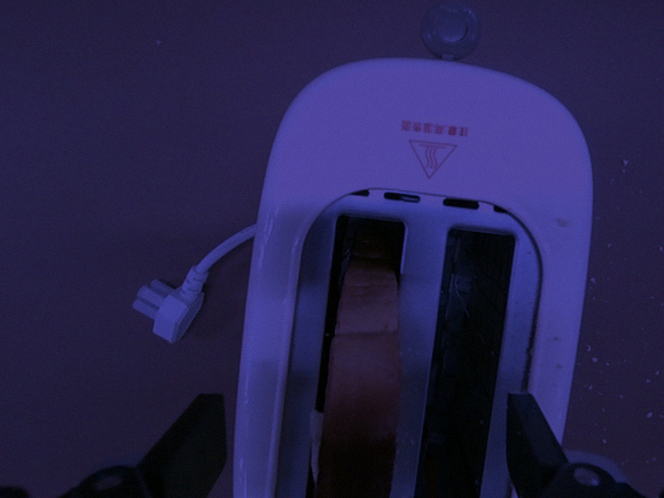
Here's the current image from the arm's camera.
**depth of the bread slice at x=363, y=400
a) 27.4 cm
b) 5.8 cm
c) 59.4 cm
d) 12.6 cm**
d) 12.6 cm

